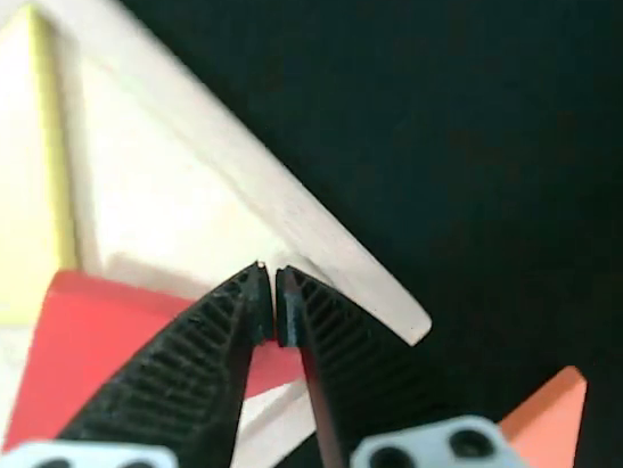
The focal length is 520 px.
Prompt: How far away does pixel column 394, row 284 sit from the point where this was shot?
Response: About 13.2 cm.

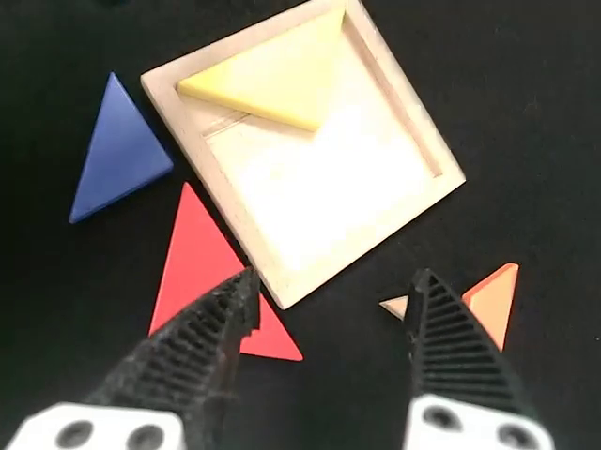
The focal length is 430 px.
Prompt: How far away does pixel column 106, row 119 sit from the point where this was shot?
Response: About 18.1 cm.

